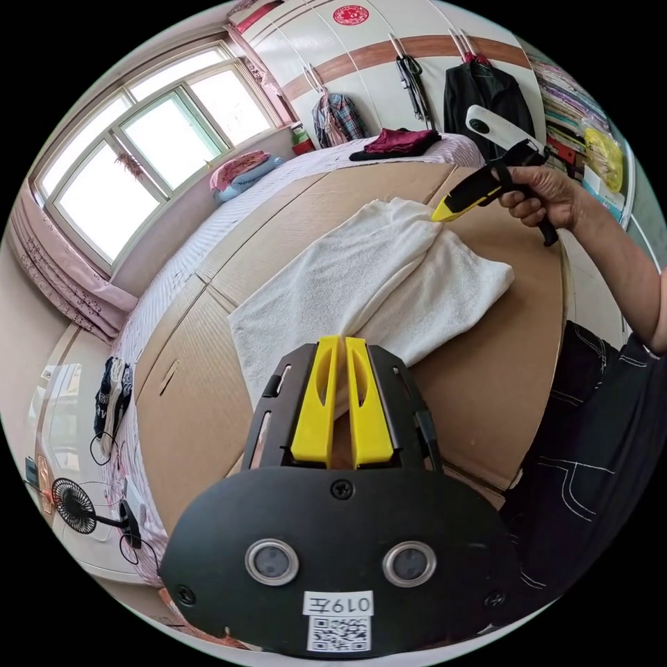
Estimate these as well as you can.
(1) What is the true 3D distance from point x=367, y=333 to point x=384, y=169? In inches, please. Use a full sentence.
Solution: The direct distance between point x=367, y=333 and point x=384, y=169 works out to 25.9in.
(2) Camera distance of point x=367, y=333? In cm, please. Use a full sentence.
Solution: From where the picture was taken, point x=367, y=333 is about 24.5cm away.
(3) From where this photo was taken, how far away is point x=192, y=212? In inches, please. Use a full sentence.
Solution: From where the picture was taken, point x=192, y=212 is about 63.7in away.
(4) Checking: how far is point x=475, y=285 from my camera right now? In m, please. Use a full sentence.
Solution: Seen from the camera, point x=475, y=285 lies at a depth of 0.213m.
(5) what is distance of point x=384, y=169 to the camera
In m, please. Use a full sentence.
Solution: From the lens, point x=384, y=169 is about 0.524m away.
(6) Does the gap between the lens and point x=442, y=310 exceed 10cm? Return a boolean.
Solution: true
